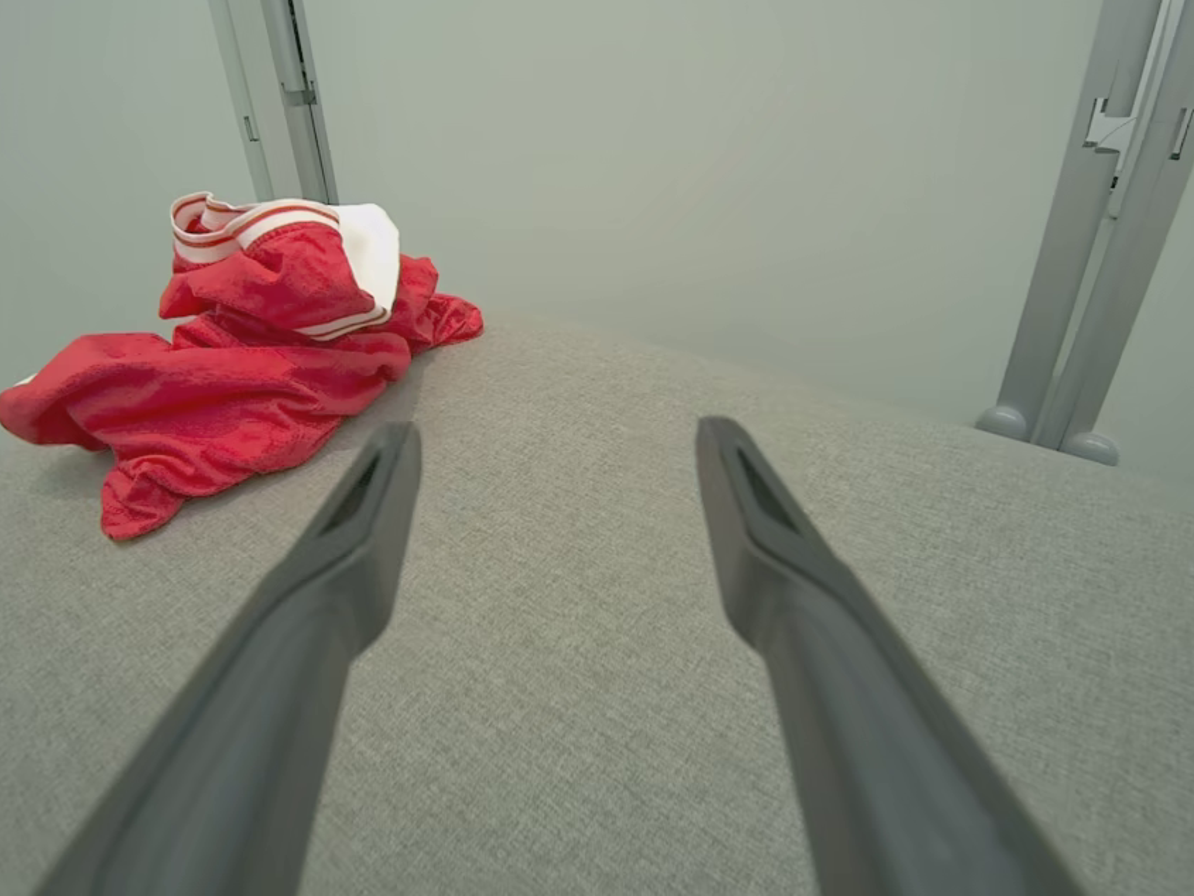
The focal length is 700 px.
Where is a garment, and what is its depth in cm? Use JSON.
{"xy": [215, 406], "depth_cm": 35.1}
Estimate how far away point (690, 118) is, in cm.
70.7
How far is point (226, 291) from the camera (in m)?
0.36
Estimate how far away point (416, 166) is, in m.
1.00
